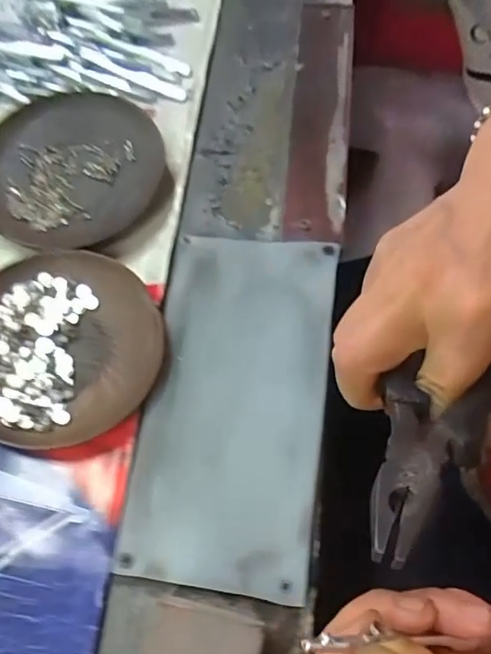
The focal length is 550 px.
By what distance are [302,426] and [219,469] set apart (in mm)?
48

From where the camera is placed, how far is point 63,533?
0.858ft

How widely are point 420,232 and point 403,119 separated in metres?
0.971

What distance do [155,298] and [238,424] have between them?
94 millimetres

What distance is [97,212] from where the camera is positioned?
34.8cm

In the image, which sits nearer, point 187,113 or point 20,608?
point 20,608

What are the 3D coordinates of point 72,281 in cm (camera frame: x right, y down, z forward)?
(-10.0, -2.3, 32.0)

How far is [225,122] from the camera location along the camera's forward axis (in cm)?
39.1

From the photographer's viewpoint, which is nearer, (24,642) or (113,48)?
(24,642)

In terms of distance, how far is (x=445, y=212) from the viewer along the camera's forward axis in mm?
245

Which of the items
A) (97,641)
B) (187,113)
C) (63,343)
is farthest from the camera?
(187,113)

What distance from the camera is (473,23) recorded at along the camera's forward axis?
2.617 ft

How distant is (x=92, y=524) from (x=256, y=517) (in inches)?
3.29

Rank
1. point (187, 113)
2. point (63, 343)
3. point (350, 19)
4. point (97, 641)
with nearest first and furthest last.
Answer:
point (97, 641) < point (63, 343) < point (187, 113) < point (350, 19)

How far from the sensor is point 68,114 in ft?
1.236

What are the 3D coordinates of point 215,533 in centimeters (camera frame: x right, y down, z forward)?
(-1.5, 10.2, 25.3)

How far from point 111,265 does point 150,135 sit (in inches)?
3.93

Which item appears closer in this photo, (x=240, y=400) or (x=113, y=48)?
(x=240, y=400)

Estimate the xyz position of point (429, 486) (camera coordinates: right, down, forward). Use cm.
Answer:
(6.8, 6.1, 19.8)

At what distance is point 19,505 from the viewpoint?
26.9 centimetres

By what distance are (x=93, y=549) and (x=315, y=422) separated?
129 mm

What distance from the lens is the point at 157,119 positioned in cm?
39.1

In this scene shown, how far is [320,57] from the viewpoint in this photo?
1.351 feet
